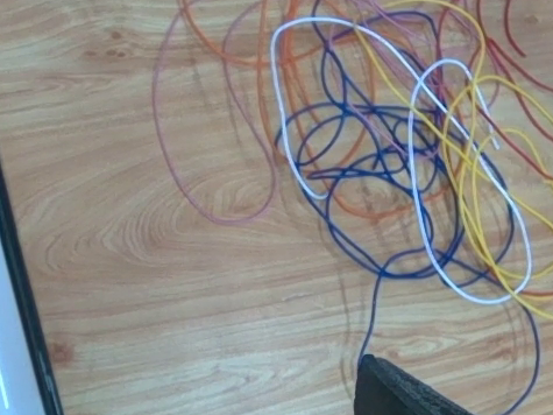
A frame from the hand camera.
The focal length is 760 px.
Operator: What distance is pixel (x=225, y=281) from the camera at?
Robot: 0.405 metres
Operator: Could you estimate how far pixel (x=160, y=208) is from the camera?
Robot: 0.402 metres
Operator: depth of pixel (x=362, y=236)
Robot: 0.442 metres
